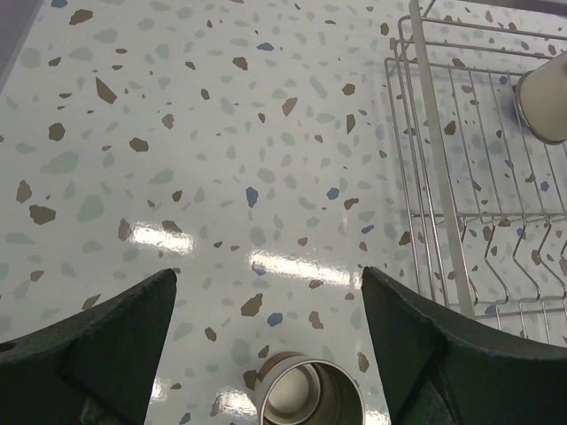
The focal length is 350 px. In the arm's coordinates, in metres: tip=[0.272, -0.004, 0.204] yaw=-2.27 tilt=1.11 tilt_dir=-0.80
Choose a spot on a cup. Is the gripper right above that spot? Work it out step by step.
Cup: pixel (542, 88)
Spot straight below the gripper: (237, 291)
Offset right in the image ≈ 0.348 m
Offset up in the image ≈ 0.236 m
Image right, in the arm's axes = (cos(yaw), sin(yaw)) = (cos(-2.27), sin(-2.27)) = (-0.644, -0.765)
Image up, in the arm's axes = (-sin(yaw), cos(yaw)) = (0.765, -0.644)
Move = offset right · image right + offset up · image up = 0.348 · (-0.644, -0.765) + 0.236 · (0.765, -0.644) = (-0.044, -0.418) m
Target = tip + move = (0.272, -0.004) + (-0.044, -0.418) = (0.228, -0.422) m
Distance to move = √((-0.044)² + (-0.418)²) = 0.420 m
Lined up (within 0.02 m)? 0.420 ≥ 0.02, so no
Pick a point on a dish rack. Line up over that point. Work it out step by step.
Dish rack: pixel (483, 185)
Spot straight below the gripper: (237, 291)
Offset right in the image ≈ 0.296 m
Offset up in the image ≈ 0.129 m
Image right, in the arm's axes = (cos(yaw), sin(yaw)) = (cos(-2.27), sin(-2.27)) = (-0.644, -0.765)
Image up, in the arm's axes = (-sin(yaw), cos(yaw)) = (0.765, -0.644)
Move = offset right · image right + offset up · image up = 0.296 · (-0.644, -0.765) + 0.129 · (0.765, -0.644) = (-0.092, -0.310) m
Target = tip + move = (0.272, -0.004) + (-0.092, -0.310) = (0.180, -0.314) m
Distance to move = √((-0.092)² + (-0.310)²) = 0.323 m
Already lined up (within 0.02 m)? 0.323 ≥ 0.02, so no
